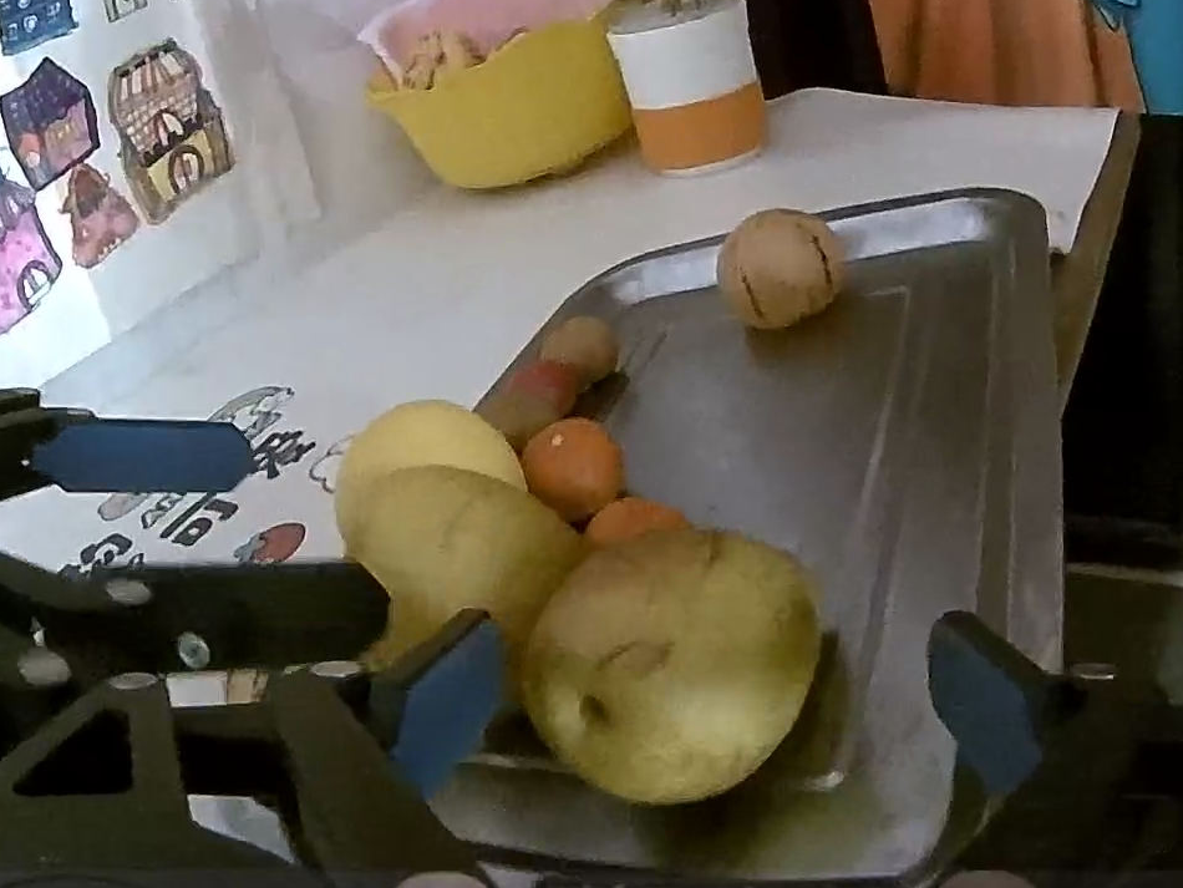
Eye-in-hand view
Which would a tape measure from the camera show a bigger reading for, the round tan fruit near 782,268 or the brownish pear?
the round tan fruit
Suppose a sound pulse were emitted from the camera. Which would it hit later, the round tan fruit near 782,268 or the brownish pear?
the round tan fruit
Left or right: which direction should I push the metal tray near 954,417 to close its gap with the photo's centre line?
left
